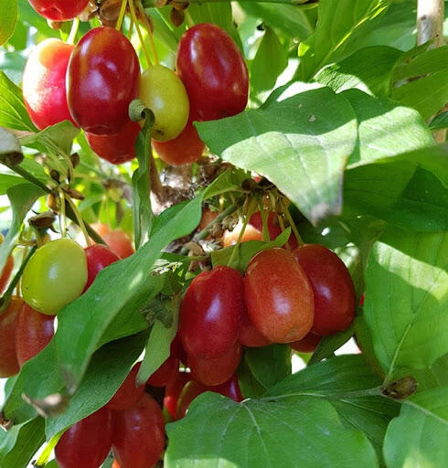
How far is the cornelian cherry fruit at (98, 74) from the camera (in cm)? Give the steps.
Edge pixels: (102, 26), (101, 135)
Actual size ≈ 2.4 cm
Apparent size = √((102 − 101)² + (135 − 26)²) = 109 px
Focal length ≈ 630 px
Depth = focal length × actual size ÷ apparent size = 630 × 2.4 ÷ 109 = 13.9 cm
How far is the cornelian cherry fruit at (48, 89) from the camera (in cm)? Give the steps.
Edge pixels: (46, 39), (48, 127)
Actual size ≈ 2.1 cm
Apparent size = √((48 − 46)² + (127 − 39)²) = 88 px
Depth = focal length × actual size ÷ apparent size = 630 × 2.1 ÷ 88 = 15.0 cm
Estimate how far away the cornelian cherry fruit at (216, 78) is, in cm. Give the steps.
Edge pixels: (212, 23), (212, 120)
Actual size ≈ 2.3 cm
Apparent size = 120 − 23 = 97 px
Depth = focal length × actual size ÷ apparent size = 630 × 2.3 ÷ 97 = 14.9 cm
